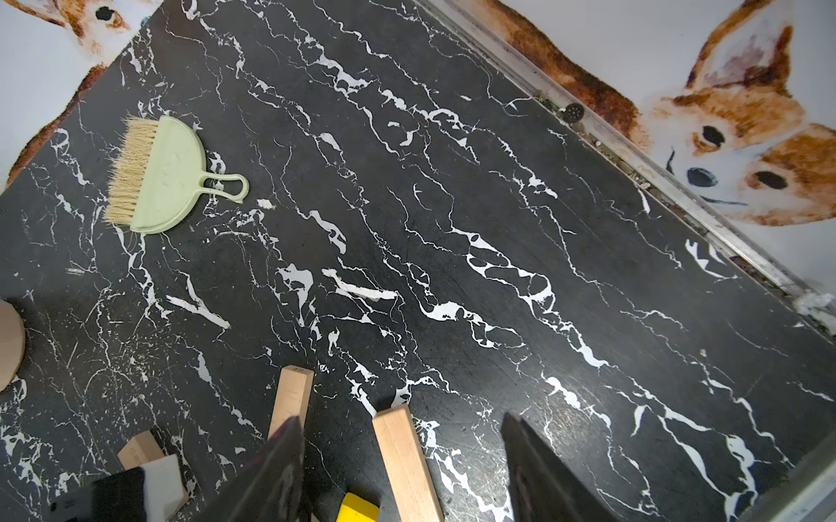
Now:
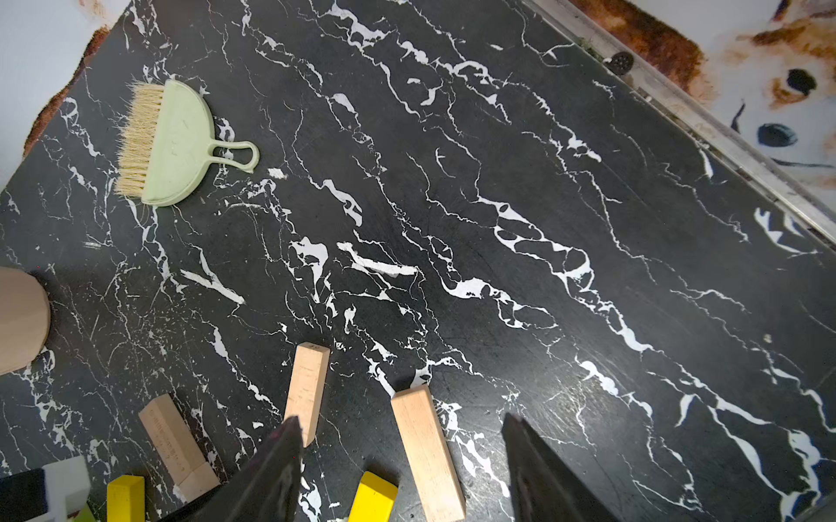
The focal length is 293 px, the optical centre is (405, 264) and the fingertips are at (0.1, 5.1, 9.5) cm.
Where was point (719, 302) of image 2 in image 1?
[662, 322]
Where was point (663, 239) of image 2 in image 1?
[612, 266]
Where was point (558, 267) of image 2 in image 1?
[524, 291]
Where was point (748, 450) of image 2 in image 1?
[694, 455]
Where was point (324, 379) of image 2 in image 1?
[307, 401]
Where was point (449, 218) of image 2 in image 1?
[425, 247]
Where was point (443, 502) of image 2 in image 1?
[422, 519]
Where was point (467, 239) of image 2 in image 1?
[442, 265]
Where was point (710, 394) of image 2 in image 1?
[659, 404]
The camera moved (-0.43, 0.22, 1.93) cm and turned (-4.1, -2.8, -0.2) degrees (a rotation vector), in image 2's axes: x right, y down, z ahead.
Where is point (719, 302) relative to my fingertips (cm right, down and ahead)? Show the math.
Same point in image 1: (662, 322)
Lens distortion: small
Corrected for the turn = (662, 322) rotated by (4.1, 2.8, 0.2) degrees = (685, 304)
Disparity in x = 685 − 719 = -34 px
Pixels from centre = 685 − 405 = 280 px
Depth = (focal length × move right − pixels from centre × move ahead) ÷ disparity = (293 × (-0.43) − 280 × 1.93) ÷ (-34) = (-125.99 − 540.4) ÷ (-34) = -666.39 ÷ (-34) = 19.6 cm
Right of the camera ≈ 21.1 cm
Down from the camera ≈ 2.4 cm
From the fingertips = (right, down, depth) − fingertips = (21.1, 2.4, 19.6) − (0.1, 5.1, 9.5) = (21.0, -2.7, 10.1) cm
Between the fingers? no
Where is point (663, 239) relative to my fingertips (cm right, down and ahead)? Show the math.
Same point in image 1: (612, 266)
Lens distortion: small
Corrected for the turn = (612, 266) rotated by (4.1, 2.8, 0.2) degrees = (635, 245)
Disparity in x = 635 − 663 = -28 px
Pixels from centre = 635 − 405 = 230 px
Depth = (focal length × move right − pixels from centre × move ahead) ÷ disparity = (293 × (-0.43) − 230 × 1.93) ÷ (-28) = (-125.99 − 443.9) ÷ (-28) = -569.89 ÷ (-28) = 20.4 cm
Right of the camera = (x − centre x) × depth ÷ focal length = (663 − 405) × 20.4 ÷ 293 = 18.0 cm
Down from the camera = (y − centre y) × depth ÷ focal length = (239 − 264) × 20.4 ÷ 293 = -1.7 cm
From the fingertips = (right, down, depth) − fingertips = (18.0, -1.7, 20.4) − (0.1, 5.1, 9.5) = (17.9, -6.8, 10.9) cm
Between the fingers? no
